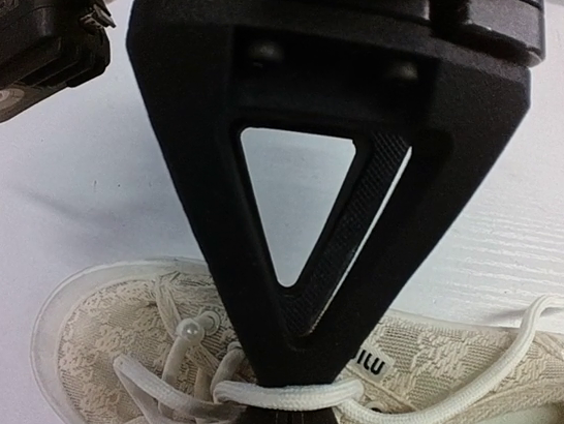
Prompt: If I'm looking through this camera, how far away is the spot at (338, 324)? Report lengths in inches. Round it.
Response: around 3in

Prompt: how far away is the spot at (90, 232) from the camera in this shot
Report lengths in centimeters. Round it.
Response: around 21cm

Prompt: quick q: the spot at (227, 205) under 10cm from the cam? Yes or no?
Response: yes

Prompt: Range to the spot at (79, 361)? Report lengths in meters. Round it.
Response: around 0.12m

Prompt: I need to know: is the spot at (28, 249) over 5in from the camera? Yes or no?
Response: yes

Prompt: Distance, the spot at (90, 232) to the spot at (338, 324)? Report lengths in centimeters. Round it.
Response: around 19cm

